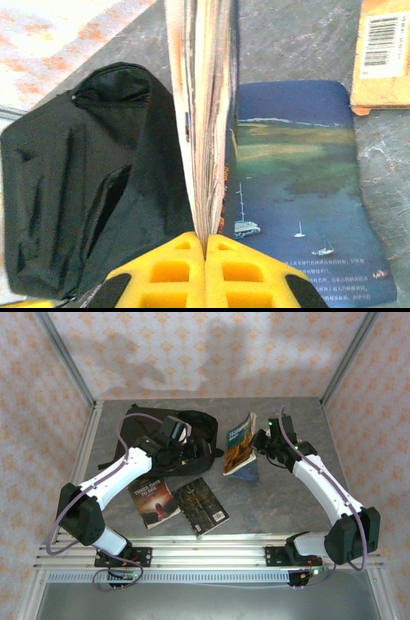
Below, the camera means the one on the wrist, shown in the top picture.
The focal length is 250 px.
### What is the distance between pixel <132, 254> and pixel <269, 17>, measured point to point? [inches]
About 13.3 in

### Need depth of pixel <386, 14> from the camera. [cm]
About 22.3 cm

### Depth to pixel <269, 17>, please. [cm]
About 32.1 cm

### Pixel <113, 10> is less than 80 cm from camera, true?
Yes

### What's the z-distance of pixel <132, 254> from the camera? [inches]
About 11.3 in

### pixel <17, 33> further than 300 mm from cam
Yes

